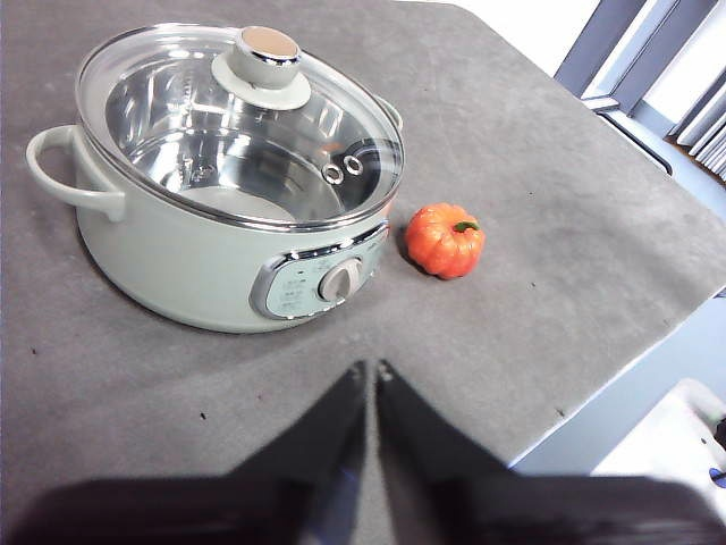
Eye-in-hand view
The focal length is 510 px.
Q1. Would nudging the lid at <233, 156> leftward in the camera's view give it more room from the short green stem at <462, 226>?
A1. yes

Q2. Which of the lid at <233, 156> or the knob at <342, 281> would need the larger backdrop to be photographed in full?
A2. the lid

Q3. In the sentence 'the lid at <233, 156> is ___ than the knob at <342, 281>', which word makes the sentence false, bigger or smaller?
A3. smaller

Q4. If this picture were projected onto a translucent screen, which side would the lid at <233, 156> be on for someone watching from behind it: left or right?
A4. right

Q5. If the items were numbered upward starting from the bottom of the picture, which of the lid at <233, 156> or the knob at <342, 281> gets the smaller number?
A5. the knob

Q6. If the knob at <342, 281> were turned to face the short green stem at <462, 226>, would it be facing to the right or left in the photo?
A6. right

